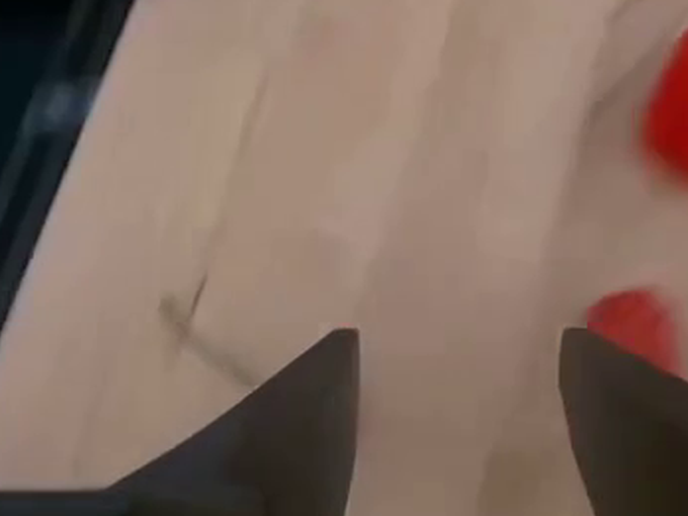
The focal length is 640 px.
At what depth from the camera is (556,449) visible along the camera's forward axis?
0.167 m

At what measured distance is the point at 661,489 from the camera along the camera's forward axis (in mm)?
71

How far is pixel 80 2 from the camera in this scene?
0.221 metres

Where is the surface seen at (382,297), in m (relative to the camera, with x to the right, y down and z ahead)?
(0.012, 0.011, 0.184)

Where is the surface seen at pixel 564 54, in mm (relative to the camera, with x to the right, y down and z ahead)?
(66, -61, 184)

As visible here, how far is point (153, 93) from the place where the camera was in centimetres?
21.0

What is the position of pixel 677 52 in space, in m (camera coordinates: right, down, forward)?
(0.086, -0.053, 0.155)

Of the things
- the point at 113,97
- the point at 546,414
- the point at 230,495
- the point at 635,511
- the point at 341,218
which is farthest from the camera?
the point at 113,97

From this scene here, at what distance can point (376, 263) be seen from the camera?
0.609ft

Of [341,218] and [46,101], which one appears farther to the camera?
[46,101]

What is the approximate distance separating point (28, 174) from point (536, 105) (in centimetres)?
15.9

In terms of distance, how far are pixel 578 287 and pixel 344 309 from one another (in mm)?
66

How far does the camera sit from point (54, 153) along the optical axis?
8.37 inches

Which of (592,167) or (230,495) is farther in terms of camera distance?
(592,167)

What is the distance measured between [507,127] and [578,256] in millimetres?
43

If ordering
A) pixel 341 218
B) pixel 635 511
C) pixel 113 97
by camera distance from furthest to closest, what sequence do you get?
pixel 113 97
pixel 341 218
pixel 635 511

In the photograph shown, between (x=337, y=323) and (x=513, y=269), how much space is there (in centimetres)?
5.2

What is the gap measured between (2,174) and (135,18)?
0.215ft

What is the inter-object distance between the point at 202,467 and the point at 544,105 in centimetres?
15.4

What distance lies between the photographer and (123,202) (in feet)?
0.675

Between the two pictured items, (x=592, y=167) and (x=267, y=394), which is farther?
(x=592, y=167)

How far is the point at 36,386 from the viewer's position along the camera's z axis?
0.201 m

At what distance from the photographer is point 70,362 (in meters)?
0.200
